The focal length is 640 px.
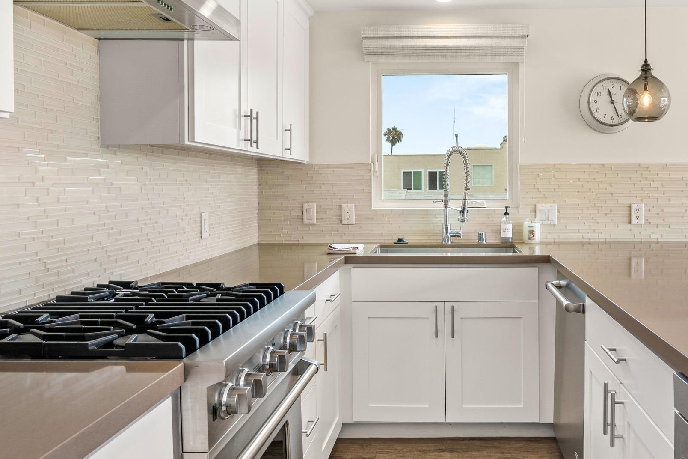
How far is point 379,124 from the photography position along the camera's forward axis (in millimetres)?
3811

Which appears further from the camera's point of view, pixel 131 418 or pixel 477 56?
pixel 477 56

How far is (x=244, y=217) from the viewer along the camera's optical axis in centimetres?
360

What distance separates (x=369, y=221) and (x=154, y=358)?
2.54m

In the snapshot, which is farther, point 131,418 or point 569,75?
point 569,75

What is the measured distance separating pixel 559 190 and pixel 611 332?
1.95 m

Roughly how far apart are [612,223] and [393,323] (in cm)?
147

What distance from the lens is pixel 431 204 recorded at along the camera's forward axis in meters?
3.75

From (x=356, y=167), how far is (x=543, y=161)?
3.57 ft

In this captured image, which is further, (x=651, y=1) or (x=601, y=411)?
(x=651, y=1)

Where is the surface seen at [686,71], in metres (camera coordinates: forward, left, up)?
(3.41, -1.97, 0.90)

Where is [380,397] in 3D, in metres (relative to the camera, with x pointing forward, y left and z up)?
(3.05, -0.18, -0.77)

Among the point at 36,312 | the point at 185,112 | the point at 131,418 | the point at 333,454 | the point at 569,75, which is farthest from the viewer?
the point at 569,75

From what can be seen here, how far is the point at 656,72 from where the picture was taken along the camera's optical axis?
11.3 feet

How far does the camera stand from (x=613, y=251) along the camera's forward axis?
294 cm

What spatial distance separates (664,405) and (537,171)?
8.03 feet

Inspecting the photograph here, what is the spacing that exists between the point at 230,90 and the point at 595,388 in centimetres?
161

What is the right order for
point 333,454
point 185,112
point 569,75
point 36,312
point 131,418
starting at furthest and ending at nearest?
point 569,75 > point 333,454 > point 185,112 > point 36,312 > point 131,418

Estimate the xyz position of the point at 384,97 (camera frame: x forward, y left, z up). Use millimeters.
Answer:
(3824, -253, 796)

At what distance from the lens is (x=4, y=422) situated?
992 mm

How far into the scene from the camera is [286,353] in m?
1.64

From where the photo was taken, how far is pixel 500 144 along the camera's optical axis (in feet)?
12.2

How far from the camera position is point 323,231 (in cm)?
380
